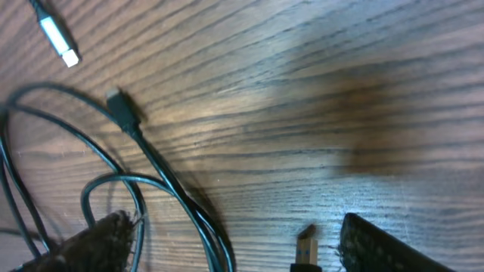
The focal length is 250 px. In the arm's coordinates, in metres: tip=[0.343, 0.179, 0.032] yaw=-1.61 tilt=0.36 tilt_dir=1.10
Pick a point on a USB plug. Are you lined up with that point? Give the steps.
USB plug: pixel (304, 248)
Going straight down, the gripper lands at: (264, 180)
Error right in the picture ≈ 0.024 m
Error up in the picture ≈ -0.032 m
Picture right, in the arm's axes = (cos(yaw), sin(yaw)) = (cos(-1.61), sin(-1.61)) = (-0.039, -0.999)
Picture up, in the arm's axes = (-sin(yaw), cos(yaw)) = (0.999, -0.039)
Move = error right × picture right + error up × picture up = 0.024 × (-0.039, -0.999) + (-0.032) × (0.999, -0.039) = (-0.033, -0.023) m
Target = tip + move = (0.343, 0.179) + (-0.033, -0.023) = (0.310, 0.156) m
Distance to move = √((-0.033)² + (-0.023)²) = 0.040 m
Lined up (within 0.02 m)? 0.040 ≥ 0.02, so no
